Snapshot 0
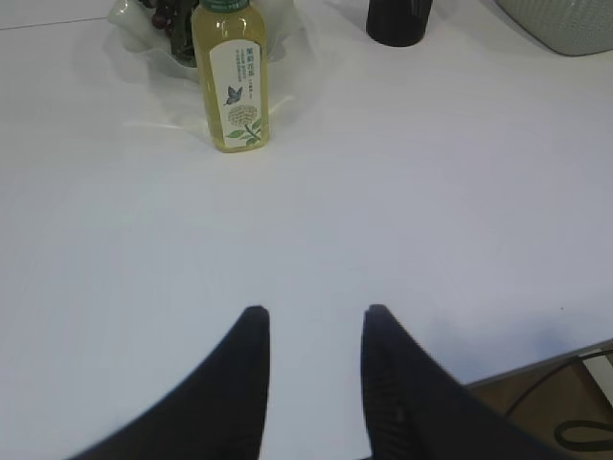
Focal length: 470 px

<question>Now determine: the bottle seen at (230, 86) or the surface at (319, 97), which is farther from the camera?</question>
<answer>the surface at (319, 97)</answer>
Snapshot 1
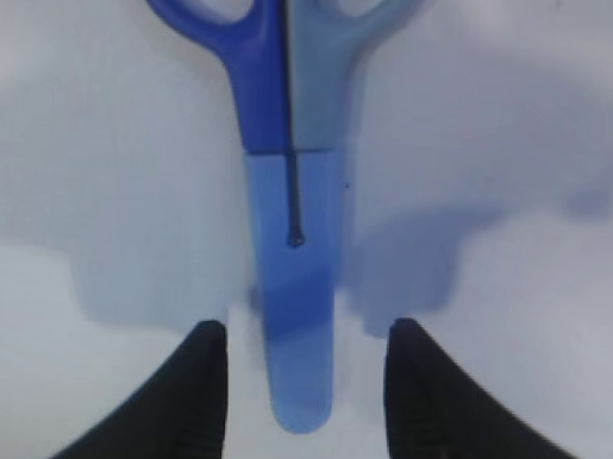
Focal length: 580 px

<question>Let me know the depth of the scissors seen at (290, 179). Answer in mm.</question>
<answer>115mm</answer>
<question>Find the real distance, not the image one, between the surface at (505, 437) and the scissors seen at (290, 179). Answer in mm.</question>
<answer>60mm</answer>
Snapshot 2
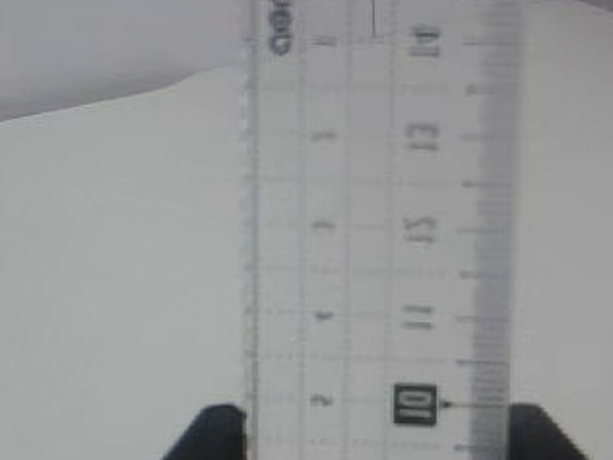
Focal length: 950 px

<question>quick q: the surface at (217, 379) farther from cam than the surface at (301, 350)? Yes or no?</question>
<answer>yes</answer>
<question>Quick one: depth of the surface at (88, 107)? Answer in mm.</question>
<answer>760mm</answer>
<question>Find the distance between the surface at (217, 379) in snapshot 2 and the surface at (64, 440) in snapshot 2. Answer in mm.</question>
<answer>71mm</answer>
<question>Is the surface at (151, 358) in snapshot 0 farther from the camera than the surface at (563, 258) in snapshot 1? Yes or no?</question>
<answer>yes</answer>
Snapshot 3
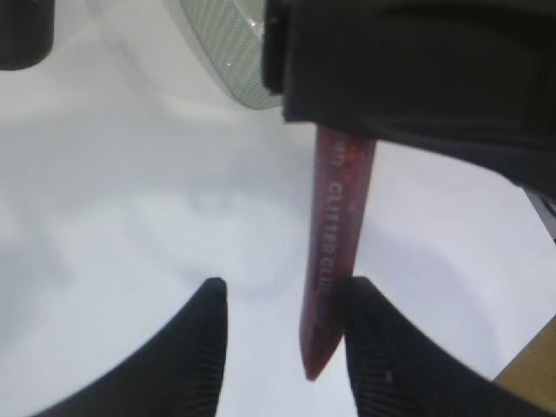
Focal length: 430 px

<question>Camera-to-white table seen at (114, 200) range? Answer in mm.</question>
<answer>351mm</answer>
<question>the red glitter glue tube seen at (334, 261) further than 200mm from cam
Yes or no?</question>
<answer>no</answer>
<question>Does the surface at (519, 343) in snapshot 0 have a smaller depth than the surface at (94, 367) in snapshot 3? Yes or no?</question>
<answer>no</answer>
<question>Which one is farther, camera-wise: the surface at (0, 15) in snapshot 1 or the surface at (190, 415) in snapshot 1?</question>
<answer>the surface at (0, 15) in snapshot 1</answer>
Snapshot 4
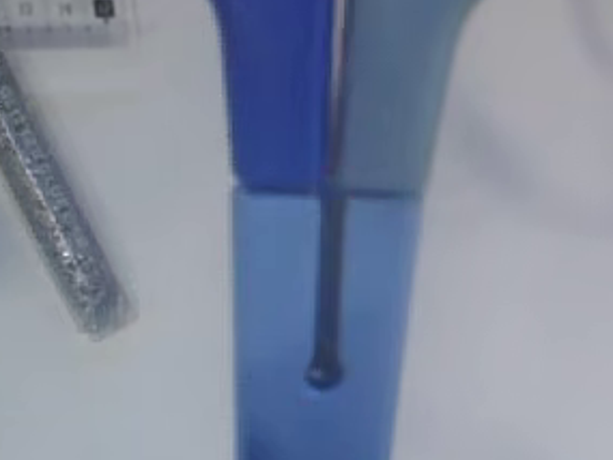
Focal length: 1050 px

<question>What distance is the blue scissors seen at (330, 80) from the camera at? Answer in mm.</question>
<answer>93mm</answer>
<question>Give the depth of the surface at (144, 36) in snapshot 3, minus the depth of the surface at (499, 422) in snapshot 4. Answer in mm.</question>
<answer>108mm</answer>
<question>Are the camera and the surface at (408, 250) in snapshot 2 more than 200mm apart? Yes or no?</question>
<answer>no</answer>
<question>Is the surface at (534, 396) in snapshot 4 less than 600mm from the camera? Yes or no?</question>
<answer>yes</answer>
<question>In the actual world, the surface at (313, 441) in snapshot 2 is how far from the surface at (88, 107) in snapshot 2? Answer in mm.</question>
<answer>681mm</answer>
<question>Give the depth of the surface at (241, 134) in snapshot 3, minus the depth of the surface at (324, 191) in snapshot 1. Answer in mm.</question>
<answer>321mm</answer>
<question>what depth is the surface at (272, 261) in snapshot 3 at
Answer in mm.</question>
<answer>398mm</answer>
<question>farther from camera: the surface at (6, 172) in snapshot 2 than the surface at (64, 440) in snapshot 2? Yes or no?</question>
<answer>yes</answer>
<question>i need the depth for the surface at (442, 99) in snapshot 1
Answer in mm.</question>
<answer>120mm</answer>
